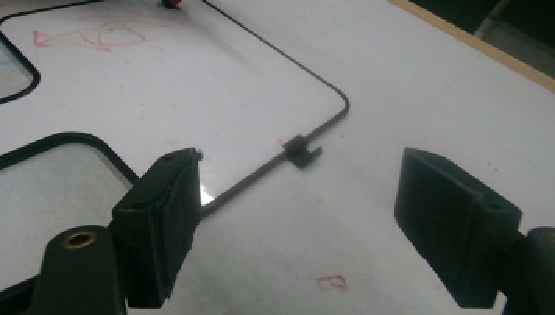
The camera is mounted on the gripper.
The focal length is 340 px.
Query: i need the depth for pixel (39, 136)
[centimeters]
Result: About 16.8 centimeters
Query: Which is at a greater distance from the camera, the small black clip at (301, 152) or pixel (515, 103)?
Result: Pixel (515, 103)
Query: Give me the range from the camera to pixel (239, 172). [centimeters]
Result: About 18.3 centimeters
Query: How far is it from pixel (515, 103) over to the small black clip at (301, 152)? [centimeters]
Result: About 24.1 centimeters
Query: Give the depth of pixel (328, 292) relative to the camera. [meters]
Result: About 0.153 meters
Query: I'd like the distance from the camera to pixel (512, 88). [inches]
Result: About 13.3 inches
